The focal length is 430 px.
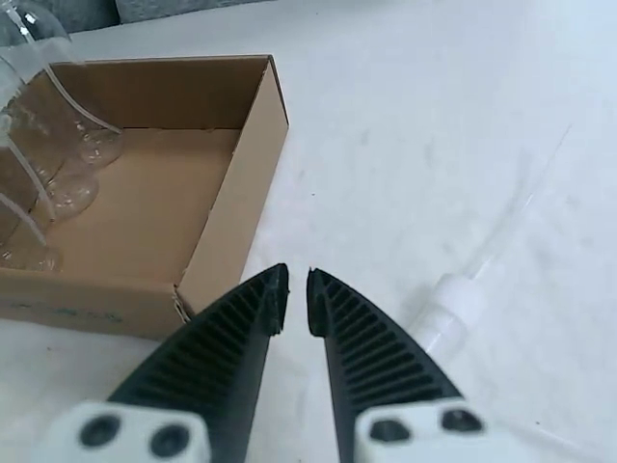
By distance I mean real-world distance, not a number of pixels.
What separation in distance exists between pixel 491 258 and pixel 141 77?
23.8cm

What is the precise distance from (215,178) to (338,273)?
4.43 inches

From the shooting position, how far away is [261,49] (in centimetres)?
38.5

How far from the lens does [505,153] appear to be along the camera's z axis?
26.7cm

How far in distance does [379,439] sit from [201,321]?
0.05 m

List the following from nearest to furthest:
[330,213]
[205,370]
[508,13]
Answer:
[205,370], [330,213], [508,13]

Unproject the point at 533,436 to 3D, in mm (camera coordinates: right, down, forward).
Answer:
(83, 79, 167)

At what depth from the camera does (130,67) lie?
274mm

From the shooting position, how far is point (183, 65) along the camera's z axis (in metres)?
0.27

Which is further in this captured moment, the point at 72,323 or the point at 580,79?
the point at 580,79

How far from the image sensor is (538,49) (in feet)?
1.10

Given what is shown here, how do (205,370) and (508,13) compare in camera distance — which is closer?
(205,370)

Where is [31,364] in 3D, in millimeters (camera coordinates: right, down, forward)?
(-139, 64, 212)

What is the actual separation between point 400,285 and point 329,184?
0.273ft

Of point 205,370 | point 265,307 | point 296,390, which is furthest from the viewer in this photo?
point 296,390

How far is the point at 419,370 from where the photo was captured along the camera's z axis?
92 mm

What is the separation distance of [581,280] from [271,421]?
0.16m

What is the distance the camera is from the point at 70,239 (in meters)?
0.26

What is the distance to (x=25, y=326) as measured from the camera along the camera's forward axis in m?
0.23

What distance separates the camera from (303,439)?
0.580ft

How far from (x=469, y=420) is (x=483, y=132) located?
9.43 inches

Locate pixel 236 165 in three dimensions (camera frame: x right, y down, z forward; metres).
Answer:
(-0.041, -0.033, 0.219)

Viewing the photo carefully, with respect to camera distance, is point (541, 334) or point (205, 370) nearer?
point (205, 370)
